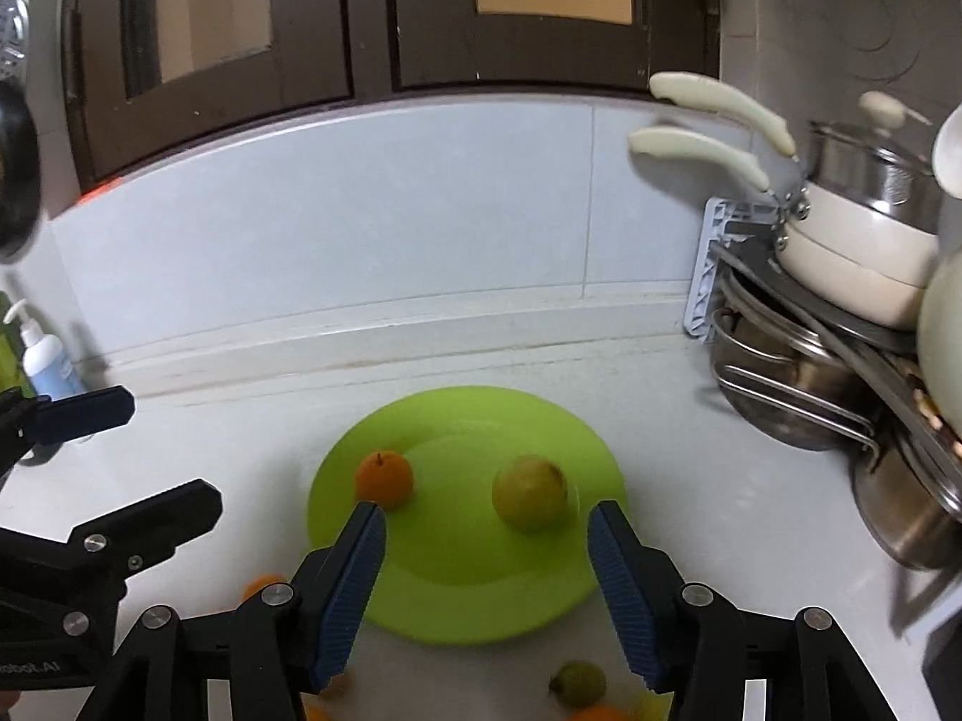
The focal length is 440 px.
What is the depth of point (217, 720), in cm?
16.9
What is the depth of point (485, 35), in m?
0.318
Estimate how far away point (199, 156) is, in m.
0.290
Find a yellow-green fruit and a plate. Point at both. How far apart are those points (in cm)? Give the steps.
Yellow-green fruit: at (530, 487), depth ≈ 25.9 cm
Plate: at (458, 577), depth ≈ 25.4 cm
Offset across the image ≈ 7.2 cm
Depth offset = 25.9 - 25.4 = 0.5 cm
Distance = sqrt(offset across the image^2 + depth offset^2) = sqrt(7.2^2 + 0.5^2) = 7.2 cm
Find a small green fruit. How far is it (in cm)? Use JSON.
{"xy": [577, 686], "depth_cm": 18.2}
